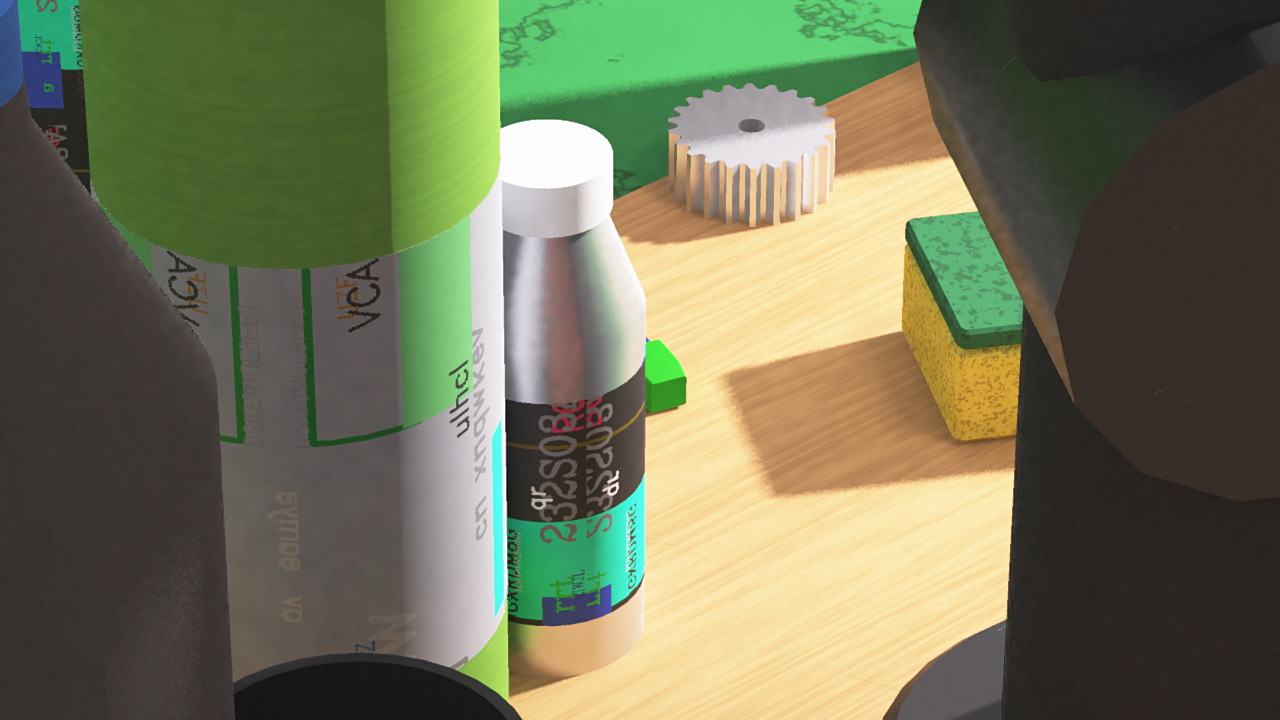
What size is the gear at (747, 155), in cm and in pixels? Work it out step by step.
True size ≈ 4.5 cm
Edge pixels: (668, 155), (834, 155)
Apparent size = 834 - 668 = 166 px
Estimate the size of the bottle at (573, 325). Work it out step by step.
True size ≈ 13.5 cm
Edge pixels: (571, 122), (579, 673)
Apparent size = √((579 - 571)² + (673 - 122)²) = 551 px
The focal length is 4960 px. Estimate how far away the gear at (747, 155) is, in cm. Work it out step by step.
Distance = focal length × true size / apparent size = 4960 × 4.5 / 166 = 134.5 cm
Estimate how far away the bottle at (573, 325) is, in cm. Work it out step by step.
Distance = focal length × true size / apparent size = 4960 × 13.5 / 551 = 121.5 cm
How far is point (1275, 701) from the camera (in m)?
1.031
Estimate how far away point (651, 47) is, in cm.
141.9
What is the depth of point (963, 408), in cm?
124.1
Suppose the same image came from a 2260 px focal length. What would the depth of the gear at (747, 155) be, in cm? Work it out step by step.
Distance = focal length × true size / apparent size = 2260 × 4.5 / 166 = 61.3 cm
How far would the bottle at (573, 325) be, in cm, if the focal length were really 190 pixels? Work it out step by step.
Distance = focal length × true size / apparent size = 190 × 13.5 / 551 = 4.7 cm
